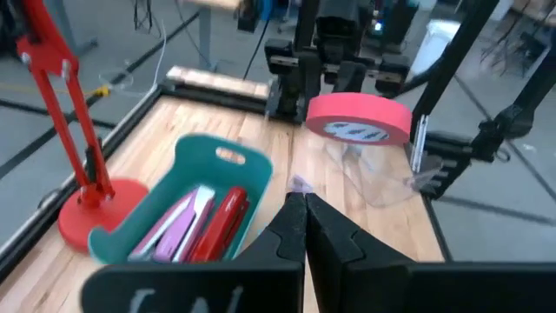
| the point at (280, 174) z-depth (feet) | 2.2 |
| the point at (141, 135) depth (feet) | 2.2 |
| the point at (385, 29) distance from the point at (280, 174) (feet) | 13.1 |
